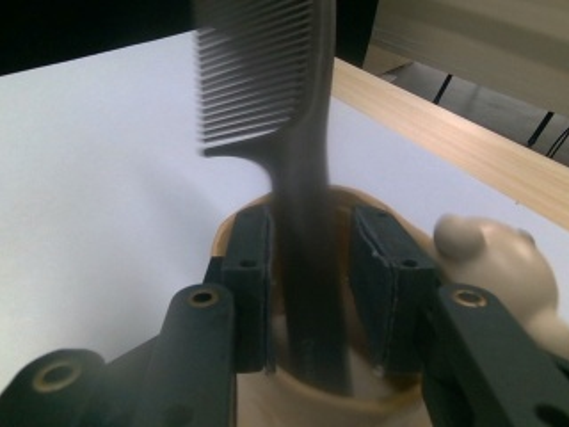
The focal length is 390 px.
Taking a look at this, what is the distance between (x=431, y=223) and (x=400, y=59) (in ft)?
6.73

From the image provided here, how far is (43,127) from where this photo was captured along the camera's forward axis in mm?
302

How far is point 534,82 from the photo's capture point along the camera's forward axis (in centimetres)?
122.2

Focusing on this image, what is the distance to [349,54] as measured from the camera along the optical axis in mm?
1205

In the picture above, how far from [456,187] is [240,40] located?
7.90 inches

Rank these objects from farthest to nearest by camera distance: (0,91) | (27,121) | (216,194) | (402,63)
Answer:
1. (402,63)
2. (0,91)
3. (27,121)
4. (216,194)

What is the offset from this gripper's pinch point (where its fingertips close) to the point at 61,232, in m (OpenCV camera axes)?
(-0.135, 0.004, 0.106)

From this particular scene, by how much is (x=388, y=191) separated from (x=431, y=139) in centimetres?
11.8

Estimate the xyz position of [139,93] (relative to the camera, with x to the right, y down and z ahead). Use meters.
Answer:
(-0.131, -0.108, 0.344)

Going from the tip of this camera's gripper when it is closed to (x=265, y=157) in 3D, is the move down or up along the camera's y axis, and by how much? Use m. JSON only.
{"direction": "up", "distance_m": 0.020}

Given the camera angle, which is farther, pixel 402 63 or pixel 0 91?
pixel 402 63

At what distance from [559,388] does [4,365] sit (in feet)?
0.64

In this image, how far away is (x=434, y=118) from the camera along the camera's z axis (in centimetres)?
36.3

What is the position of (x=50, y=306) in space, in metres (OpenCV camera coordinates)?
(-0.113, 0.045, 0.183)

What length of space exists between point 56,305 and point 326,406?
0.16m

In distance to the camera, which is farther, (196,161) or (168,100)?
(168,100)

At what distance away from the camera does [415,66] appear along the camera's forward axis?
2.06 meters

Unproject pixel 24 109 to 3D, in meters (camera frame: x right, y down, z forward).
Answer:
(-0.223, -0.089, 0.324)

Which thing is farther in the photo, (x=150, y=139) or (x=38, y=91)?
(x=38, y=91)

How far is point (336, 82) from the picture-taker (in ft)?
1.36

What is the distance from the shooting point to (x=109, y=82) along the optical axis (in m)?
0.36

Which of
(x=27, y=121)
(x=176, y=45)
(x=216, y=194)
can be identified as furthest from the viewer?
(x=176, y=45)

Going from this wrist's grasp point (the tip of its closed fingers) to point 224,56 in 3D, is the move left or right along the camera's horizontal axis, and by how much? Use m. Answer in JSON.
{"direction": "left", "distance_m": 0.022}

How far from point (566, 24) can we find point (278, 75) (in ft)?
4.46

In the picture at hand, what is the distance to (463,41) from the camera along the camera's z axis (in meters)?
1.35

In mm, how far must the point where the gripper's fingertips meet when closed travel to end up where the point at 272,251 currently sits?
24

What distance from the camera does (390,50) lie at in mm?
1618
